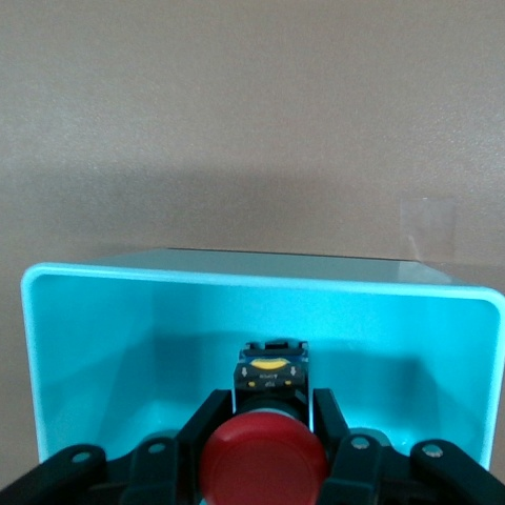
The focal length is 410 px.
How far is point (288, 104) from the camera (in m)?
0.174
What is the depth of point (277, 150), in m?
0.178
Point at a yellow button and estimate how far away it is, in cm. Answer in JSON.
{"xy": [263, 363], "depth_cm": 15.1}
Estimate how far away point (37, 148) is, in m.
0.186
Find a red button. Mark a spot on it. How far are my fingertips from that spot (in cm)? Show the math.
Where the fingertips would meet: pixel (272, 411), depth: about 16.4 cm
Red button: pixel (263, 458), depth: about 11.4 cm
Forward = object depth - fingertip depth = 11.4 - 16.4 = -5.0 cm
Right of the fingertips: about 0.1 cm
Down from the fingertips: about -0.6 cm
Straight-line distance = sqrt(forward^2 + right^2 + down^2) = sqrt((-5.0)^2 + 0.1^2 + (-0.6)^2) = 5.0 cm
